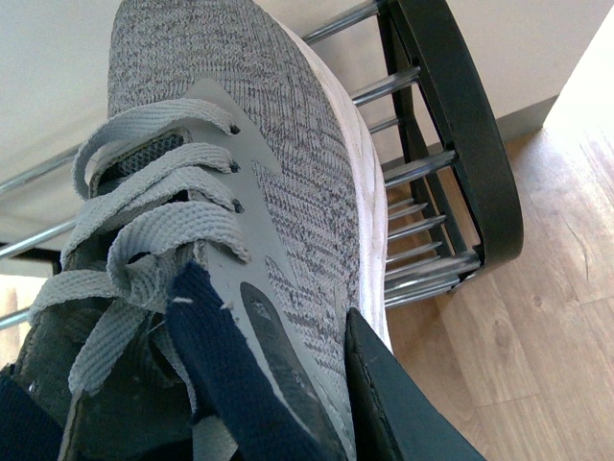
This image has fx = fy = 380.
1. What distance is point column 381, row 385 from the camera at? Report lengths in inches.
2.7 inches.
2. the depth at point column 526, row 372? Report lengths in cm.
58.3 centimeters.
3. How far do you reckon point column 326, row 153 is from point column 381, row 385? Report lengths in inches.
2.5 inches.
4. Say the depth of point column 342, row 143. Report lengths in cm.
11.4 centimeters.
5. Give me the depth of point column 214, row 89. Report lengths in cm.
10.7 centimeters.
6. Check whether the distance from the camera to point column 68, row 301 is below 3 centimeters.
No.
